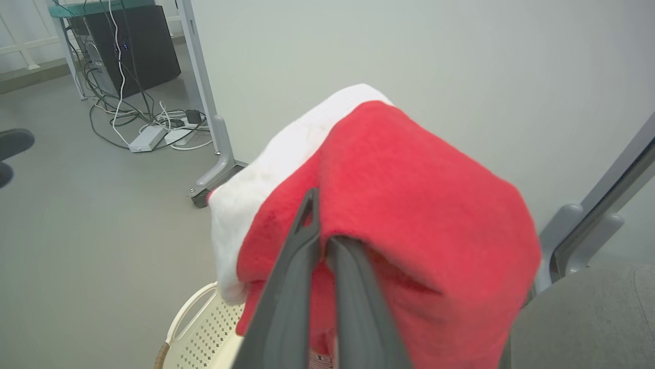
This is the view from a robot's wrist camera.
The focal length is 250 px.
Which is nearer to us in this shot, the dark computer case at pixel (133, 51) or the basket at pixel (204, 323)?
the basket

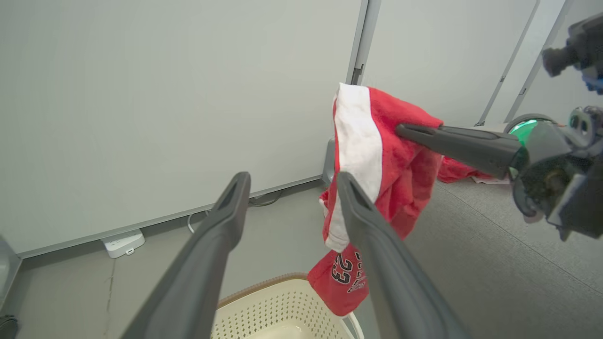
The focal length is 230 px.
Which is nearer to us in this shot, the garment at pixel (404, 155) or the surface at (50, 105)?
the garment at pixel (404, 155)

